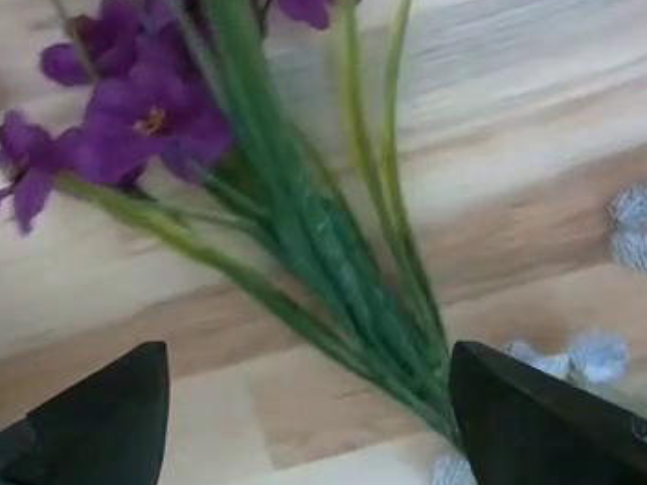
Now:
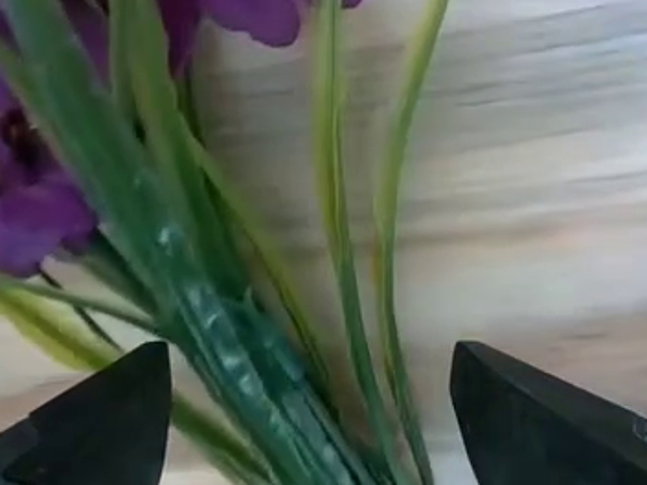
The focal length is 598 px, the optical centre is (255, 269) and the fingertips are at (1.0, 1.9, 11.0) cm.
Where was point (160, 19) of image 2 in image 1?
[255, 21]
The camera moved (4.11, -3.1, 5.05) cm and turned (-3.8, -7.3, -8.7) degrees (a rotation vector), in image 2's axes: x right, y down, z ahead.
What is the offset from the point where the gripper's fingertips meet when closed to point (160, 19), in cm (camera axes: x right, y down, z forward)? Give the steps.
Same point in image 1: (255, 21)
Lens distortion: small
Without the rotation = (255, 21) rotated by (3.8, 7.3, 8.7) degrees = (375, -21)
Disparity in x = 375 - 160 = 215 px
Pixels from centre = 375 - 255 = 120 px
Depth = (focal length * move right - pixels from centre * move ahead) / disparity = (598 * 4.11 - 120 * 5.05) / 215 = (2457.78 - 606) / 215 = 1851.78 / 215 = 8.6 cm
Right of the camera = (x - centre x) * depth / focal length = (160 - 255) * 8.6 / 598 = -1.4 cm
Down from the camera = (y - centre y) * depth / focal length = (19 - 269) * 8.6 / 598 = -3.6 cm
From the fingertips = (right, down, depth) - fingertips = (-1.4, -3.6, 8.6) - (1.0, 1.9, 11.0) = (-2.4, -5.5, -2.4) cm
Would the fingertips close on that exact spot? no
